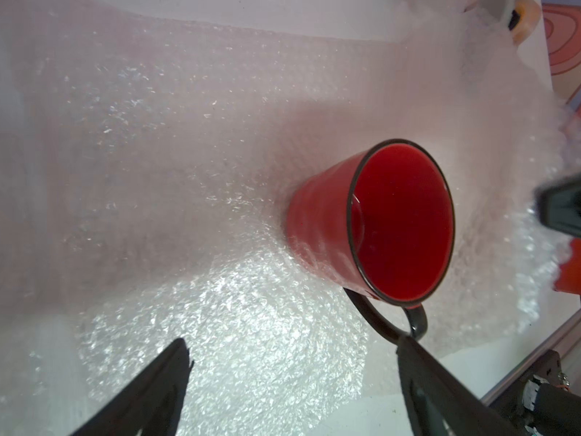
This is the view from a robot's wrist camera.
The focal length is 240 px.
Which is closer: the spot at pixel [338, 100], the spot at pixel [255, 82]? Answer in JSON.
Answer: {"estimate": "spot at pixel [255, 82]"}
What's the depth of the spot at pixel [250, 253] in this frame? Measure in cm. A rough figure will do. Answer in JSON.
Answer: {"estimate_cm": 18}
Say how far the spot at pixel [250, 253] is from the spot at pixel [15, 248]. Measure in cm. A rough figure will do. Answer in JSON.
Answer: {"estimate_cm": 13}
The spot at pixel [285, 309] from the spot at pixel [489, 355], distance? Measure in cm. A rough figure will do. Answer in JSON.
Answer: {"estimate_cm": 31}
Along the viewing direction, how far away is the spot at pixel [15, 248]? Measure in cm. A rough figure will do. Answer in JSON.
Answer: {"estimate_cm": 13}
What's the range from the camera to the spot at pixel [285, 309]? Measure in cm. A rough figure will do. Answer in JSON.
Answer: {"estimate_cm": 19}
